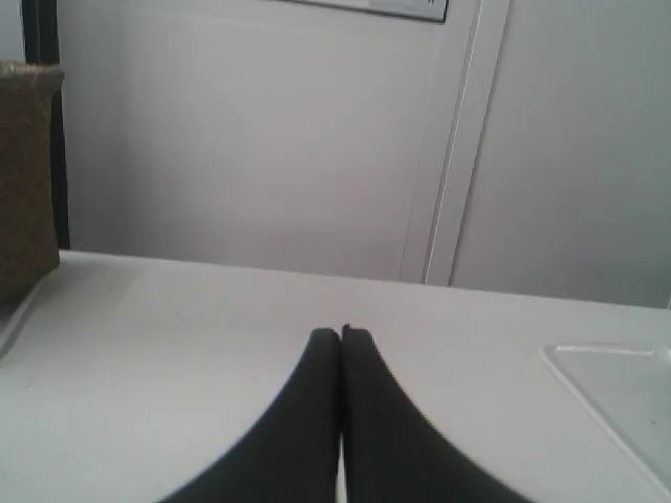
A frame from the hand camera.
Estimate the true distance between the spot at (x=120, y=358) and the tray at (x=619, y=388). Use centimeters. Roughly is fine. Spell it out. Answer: Fifty-three centimetres.
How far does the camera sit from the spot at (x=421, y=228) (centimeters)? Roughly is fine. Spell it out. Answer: One hundred thirteen centimetres.
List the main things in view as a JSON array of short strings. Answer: ["dark gripper fingers", "white tabletop", "brown box or basket", "white tray-like object", "pale grey wall or panel", "dark vertical post"]
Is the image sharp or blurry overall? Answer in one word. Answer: Blurry
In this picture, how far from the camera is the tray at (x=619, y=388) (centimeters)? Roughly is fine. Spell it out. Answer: Fifty-seven centimetres.
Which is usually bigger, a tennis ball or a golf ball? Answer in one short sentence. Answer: A tennis ball is bigger than a golf ball.
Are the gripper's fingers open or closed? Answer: Closed, or nearly so
